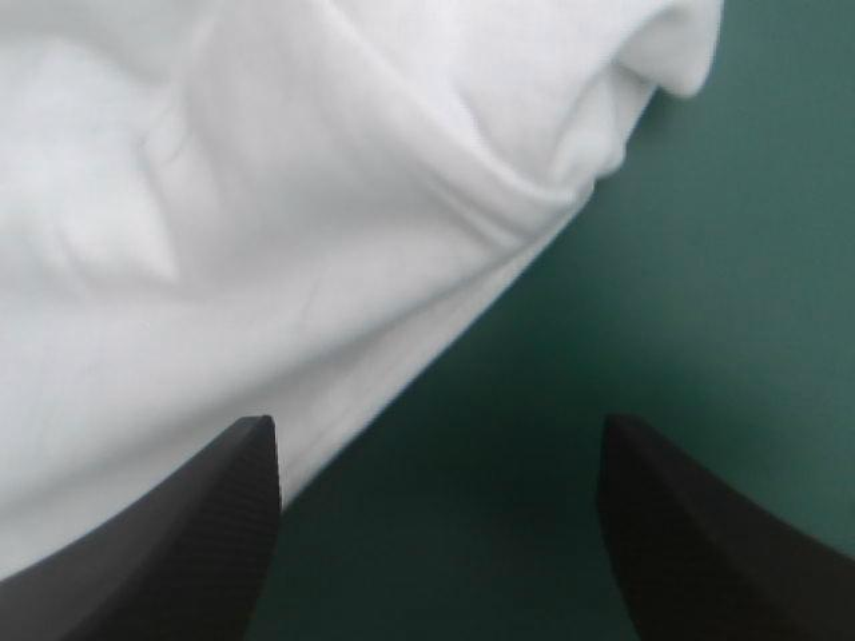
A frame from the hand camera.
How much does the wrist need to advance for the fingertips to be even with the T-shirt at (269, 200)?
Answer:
Roughly 2.8 centimeters.
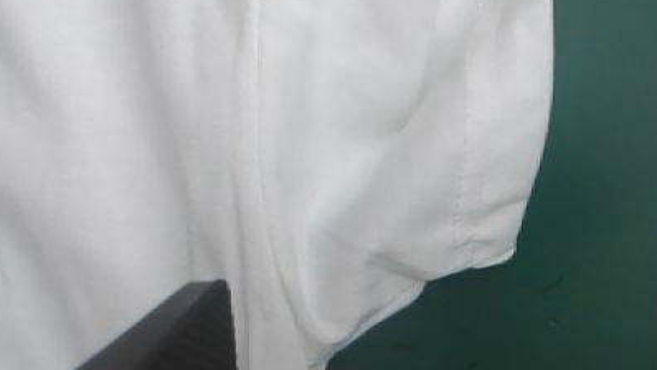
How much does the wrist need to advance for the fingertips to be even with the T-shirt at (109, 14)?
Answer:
Roughly 11.0 centimeters.
